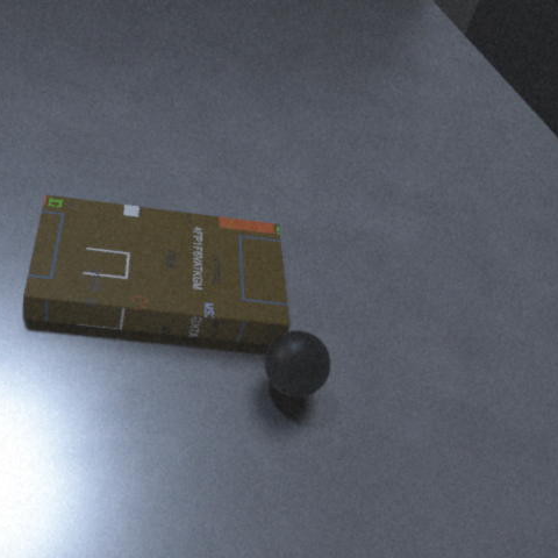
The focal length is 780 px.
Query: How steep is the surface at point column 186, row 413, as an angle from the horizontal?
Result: Approx. 0°
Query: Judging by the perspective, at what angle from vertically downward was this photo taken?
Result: Approx. 47°
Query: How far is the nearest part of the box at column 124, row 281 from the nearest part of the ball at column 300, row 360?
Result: Approx. 0.5 inches
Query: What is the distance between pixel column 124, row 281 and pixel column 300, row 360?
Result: Approx. 5.9 inches
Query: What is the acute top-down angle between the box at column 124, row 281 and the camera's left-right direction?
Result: Approx. 4°
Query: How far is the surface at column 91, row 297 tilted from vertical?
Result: Approx. 89°
